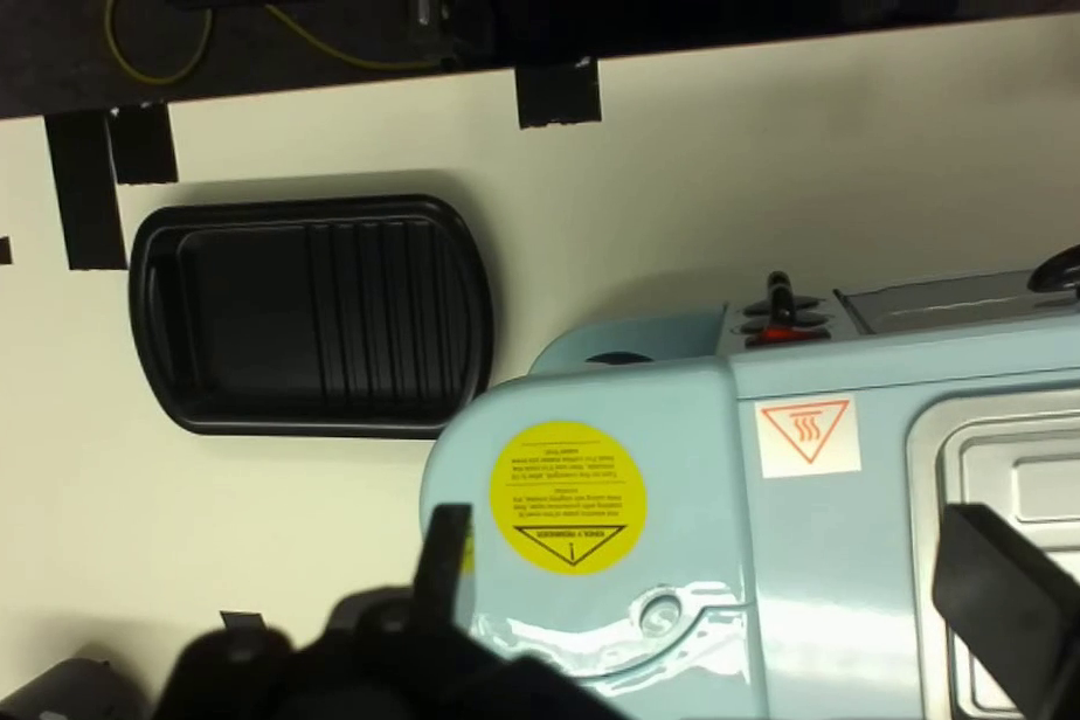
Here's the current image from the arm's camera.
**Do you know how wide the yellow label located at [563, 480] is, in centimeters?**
6.5 centimeters

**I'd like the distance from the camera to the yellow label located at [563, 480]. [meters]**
0.346 meters

